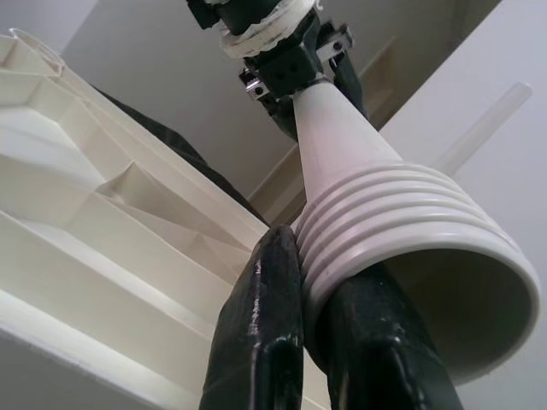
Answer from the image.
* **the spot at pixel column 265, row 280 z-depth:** 6.2cm
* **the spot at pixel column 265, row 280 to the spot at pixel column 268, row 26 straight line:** 16.0cm
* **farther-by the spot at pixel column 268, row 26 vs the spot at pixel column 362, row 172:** 10.6cm
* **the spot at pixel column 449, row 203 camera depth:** 6.5cm
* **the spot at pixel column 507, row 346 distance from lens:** 6.9cm
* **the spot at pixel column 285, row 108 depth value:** 21.4cm
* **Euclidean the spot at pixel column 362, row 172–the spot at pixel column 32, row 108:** 34.4cm
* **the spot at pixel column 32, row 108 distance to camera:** 31.1cm
